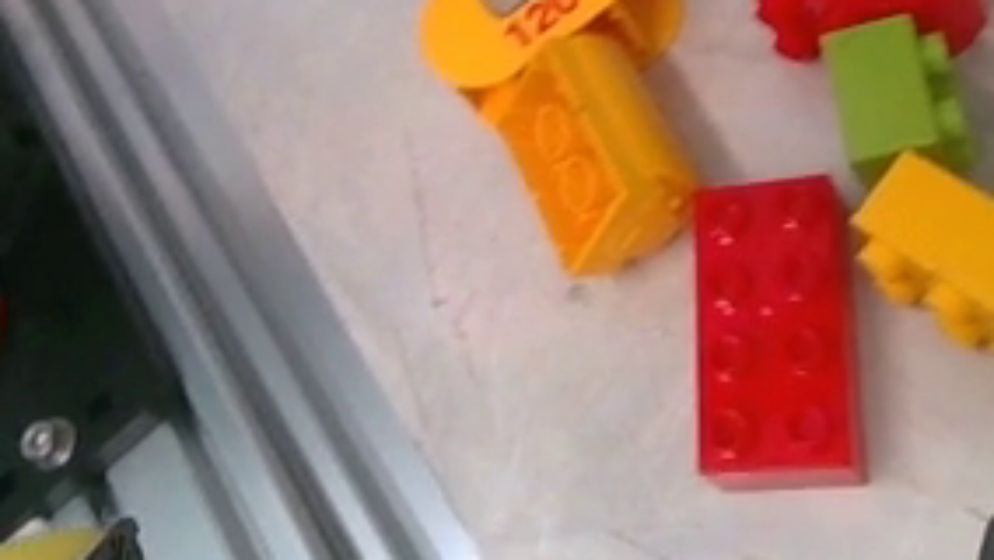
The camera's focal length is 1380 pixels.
To crop this photo so the small green brick @ (897, 92) is cut out but the aluminium rail @ (239, 390) stays in, which side should be trimmed: left or right?
Answer:
right
In standard image coordinates, is the x value of the yellow brick @ (985, 271) less than half the image width?
Answer:
no
If the photo is rotated 180 degrees, on which side of the yellow brick @ (985, 271) does the aluminium rail @ (239, 390) appear, left or right?
Answer:
right
If the photo were rotated 90 degrees clockwise, which would be further left: the yellow brick @ (985, 271) or the small green brick @ (897, 92)?
Answer:
the yellow brick
